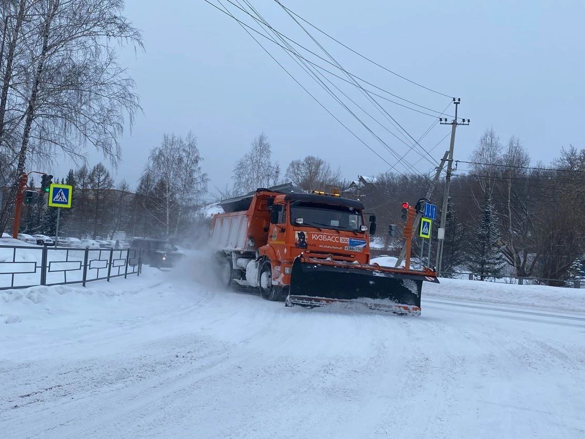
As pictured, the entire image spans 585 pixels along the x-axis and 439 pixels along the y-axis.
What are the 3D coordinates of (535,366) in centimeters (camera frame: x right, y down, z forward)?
(331, 201, 744)

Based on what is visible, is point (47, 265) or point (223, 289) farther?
point (223, 289)

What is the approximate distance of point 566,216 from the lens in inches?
1242

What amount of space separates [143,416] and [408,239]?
62.5ft

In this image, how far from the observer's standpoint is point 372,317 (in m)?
11.7

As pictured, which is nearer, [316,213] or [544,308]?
[316,213]

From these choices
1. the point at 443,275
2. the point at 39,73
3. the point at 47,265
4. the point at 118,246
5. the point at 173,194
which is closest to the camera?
the point at 47,265

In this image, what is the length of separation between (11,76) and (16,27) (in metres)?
2.06

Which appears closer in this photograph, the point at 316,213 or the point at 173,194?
the point at 316,213

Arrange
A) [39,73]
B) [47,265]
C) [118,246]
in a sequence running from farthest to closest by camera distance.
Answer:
1. [118,246]
2. [39,73]
3. [47,265]

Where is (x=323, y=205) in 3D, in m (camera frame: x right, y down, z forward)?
(0.83, -0.38, 14.38)

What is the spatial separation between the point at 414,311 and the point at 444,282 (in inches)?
524

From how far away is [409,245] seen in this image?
903 inches

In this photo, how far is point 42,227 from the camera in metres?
59.1

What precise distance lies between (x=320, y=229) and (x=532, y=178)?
131ft

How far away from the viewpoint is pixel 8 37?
22873mm

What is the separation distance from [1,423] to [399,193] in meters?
58.7

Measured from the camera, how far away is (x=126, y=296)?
1388 cm

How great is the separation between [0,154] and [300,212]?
1590cm

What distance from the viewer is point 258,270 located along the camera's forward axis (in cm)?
1555

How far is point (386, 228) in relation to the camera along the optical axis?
6460 centimetres

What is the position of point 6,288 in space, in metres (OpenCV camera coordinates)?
(-5.61, 1.35, 10.78)

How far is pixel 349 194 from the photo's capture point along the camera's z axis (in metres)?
56.9
